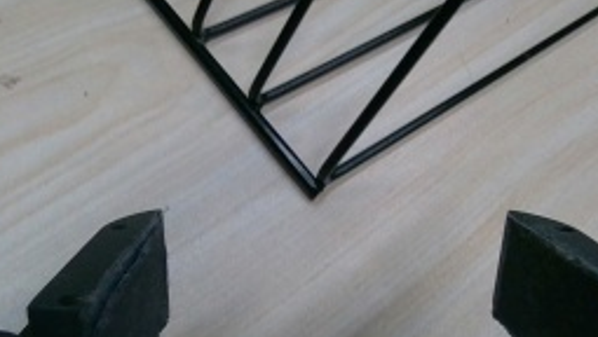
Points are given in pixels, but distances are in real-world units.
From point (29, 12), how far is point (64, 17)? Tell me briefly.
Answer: The distance of point (29, 12) from point (64, 17) is about 1.1 cm.
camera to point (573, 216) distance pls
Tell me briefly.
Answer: The range from the camera to point (573, 216) is 15.8 cm.
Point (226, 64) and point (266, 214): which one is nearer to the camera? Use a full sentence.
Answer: Of point (226, 64) and point (266, 214), the shallower in depth is point (266, 214).
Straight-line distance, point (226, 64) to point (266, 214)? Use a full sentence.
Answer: The actual distance between point (226, 64) and point (266, 214) is close to 5.5 cm.
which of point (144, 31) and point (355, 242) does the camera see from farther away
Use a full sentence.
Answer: When point (144, 31) and point (355, 242) are compared by camera distance, the farther is point (144, 31).
